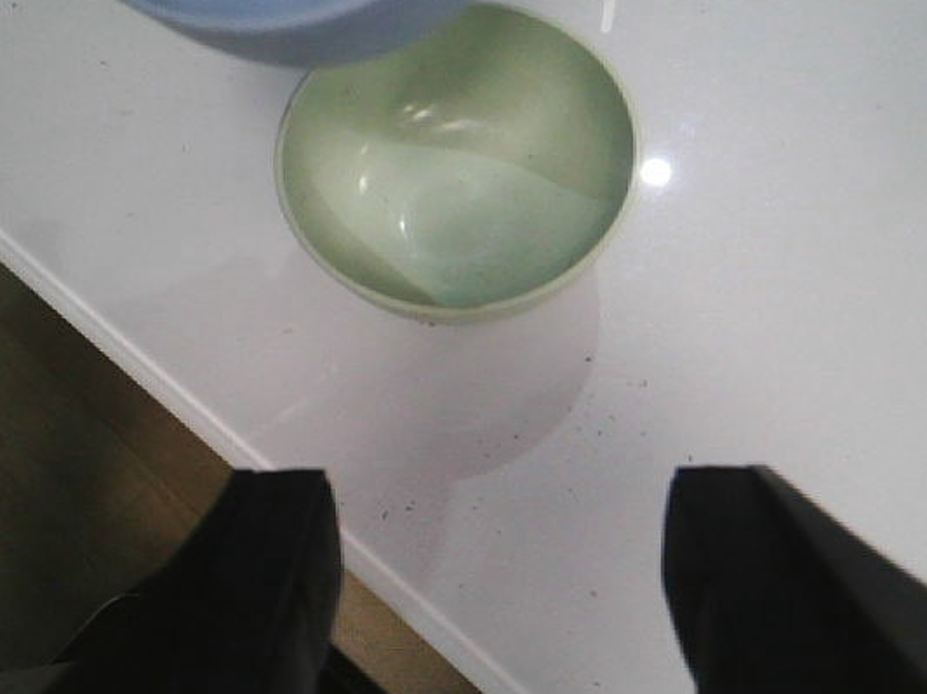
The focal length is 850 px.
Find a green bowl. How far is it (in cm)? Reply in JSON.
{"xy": [454, 169], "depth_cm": 35.9}
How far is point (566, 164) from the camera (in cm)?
34.7
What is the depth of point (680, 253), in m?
0.358
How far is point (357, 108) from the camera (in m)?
0.336
